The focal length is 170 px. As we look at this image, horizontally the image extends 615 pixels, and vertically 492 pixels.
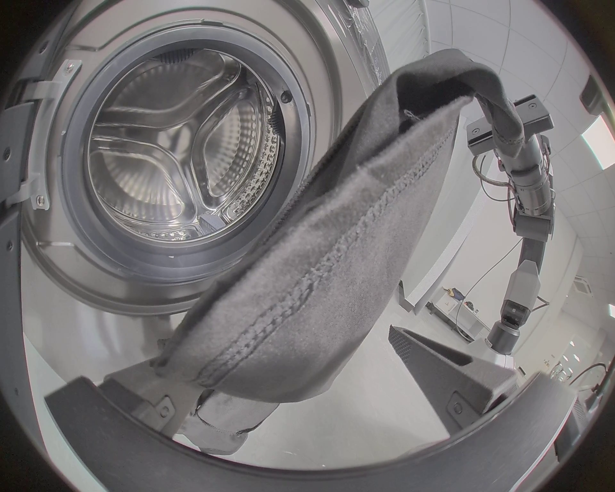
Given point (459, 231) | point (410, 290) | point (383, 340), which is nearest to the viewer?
point (383, 340)

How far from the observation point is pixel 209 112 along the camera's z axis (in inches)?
11.61

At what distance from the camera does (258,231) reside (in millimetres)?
297

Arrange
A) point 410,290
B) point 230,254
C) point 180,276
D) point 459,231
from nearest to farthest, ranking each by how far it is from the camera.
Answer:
point 180,276, point 230,254, point 459,231, point 410,290

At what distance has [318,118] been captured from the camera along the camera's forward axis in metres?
0.220

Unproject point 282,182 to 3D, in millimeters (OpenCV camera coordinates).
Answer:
(-44, -113, 286)

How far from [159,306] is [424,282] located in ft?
6.499

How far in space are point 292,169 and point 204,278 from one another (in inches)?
9.17

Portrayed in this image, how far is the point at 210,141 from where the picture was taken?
13.79 inches

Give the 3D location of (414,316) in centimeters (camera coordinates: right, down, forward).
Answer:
(116.9, 78.2, 155.3)

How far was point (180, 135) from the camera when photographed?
11.08 inches

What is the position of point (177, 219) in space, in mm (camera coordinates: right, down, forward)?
(-387, -79, 416)

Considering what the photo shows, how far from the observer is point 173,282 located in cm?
20.4

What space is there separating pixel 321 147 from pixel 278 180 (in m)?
0.096

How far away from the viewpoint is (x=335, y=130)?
252 mm

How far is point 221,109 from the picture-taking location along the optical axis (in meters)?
0.319

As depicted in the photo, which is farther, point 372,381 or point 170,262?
point 372,381

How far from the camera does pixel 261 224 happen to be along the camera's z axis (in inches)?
11.90

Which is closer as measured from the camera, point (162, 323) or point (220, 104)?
point (162, 323)

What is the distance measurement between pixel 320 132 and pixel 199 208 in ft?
1.356

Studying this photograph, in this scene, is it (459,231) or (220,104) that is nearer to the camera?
(220,104)

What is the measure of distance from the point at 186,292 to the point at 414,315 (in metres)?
2.079

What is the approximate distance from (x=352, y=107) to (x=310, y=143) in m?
0.108
